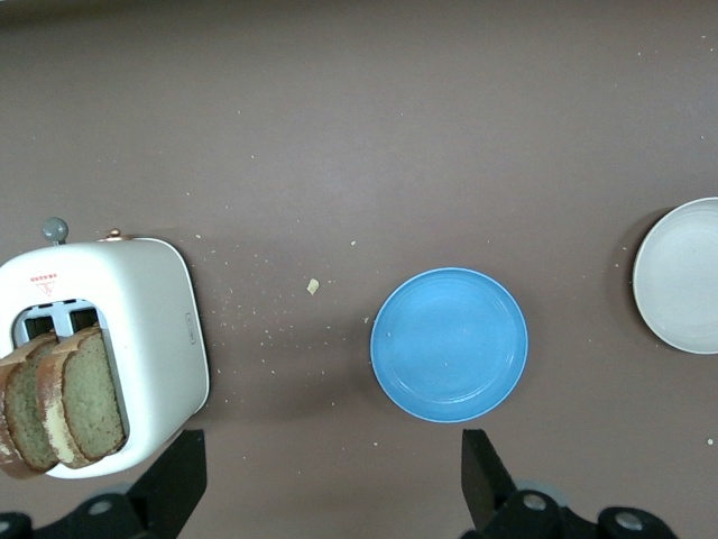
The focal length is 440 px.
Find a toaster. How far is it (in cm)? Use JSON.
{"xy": [128, 285], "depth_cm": 40.7}
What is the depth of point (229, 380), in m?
0.57
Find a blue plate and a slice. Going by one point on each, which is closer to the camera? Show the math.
Blue plate: at (450, 337), depth ≈ 56.2 cm
Slice: at (75, 387), depth ≈ 35.0 cm
Depths: 35.0 < 56.2
Closer to the camera: slice
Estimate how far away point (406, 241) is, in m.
0.56
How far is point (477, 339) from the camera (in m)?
0.56
